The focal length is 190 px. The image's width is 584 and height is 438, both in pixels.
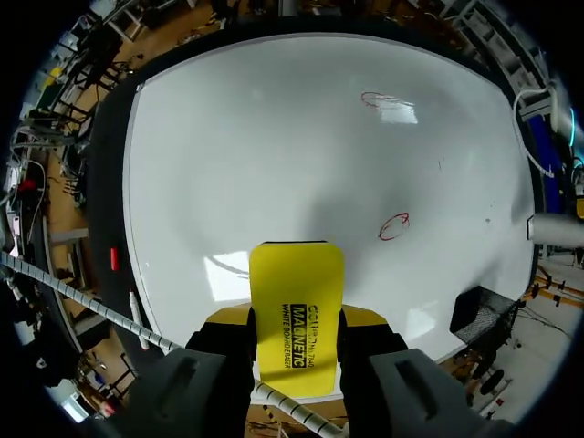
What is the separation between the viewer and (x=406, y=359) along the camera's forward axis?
0.046 m

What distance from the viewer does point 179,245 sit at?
0.663 ft

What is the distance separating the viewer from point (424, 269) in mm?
201

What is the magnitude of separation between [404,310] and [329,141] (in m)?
0.228

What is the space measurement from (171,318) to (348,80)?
0.404m

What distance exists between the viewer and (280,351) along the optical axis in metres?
0.084

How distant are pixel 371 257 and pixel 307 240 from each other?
0.249 ft

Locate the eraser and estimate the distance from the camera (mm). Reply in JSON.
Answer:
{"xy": [297, 284], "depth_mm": 88}

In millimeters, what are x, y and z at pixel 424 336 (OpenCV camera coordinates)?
(193, 171, 205)

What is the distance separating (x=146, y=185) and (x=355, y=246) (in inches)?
10.99

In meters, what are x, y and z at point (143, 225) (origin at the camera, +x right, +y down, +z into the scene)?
(-0.209, 0.003, 0.202)

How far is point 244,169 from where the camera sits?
0.198 metres

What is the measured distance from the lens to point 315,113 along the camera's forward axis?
7.68 inches

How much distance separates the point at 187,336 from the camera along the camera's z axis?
207 millimetres

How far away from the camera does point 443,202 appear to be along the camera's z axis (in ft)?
0.648
